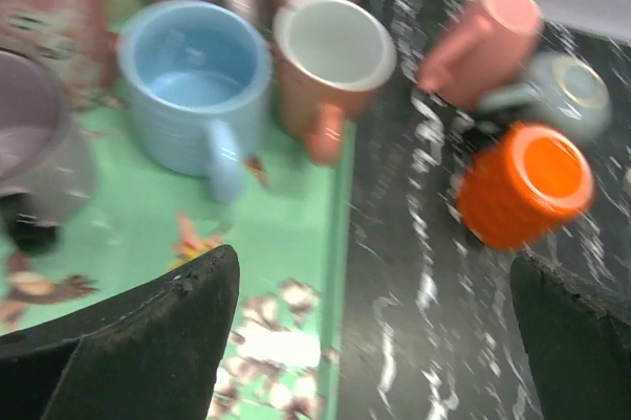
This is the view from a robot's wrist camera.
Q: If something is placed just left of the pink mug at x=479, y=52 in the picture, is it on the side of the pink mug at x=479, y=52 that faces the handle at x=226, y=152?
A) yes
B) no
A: A) yes
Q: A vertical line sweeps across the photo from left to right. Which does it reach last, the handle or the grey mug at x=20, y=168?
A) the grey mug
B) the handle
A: B) the handle
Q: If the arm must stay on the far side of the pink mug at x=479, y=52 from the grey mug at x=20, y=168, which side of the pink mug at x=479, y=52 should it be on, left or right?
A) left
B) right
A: B) right
